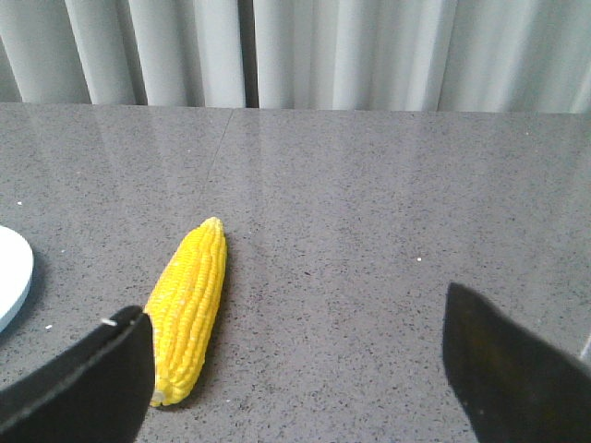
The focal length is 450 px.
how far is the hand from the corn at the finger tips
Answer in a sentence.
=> It measures 21.9 cm.
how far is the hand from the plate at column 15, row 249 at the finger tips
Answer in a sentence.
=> It measures 38.7 cm.
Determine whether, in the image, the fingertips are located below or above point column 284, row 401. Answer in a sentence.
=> The fingertips appear above point column 284, row 401 in the image.
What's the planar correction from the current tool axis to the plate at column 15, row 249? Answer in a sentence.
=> Shift 25.3 cm to the left and 10.6 cm down.
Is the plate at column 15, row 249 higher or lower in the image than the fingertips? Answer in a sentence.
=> The plate at column 15, row 249 is higher in the image.
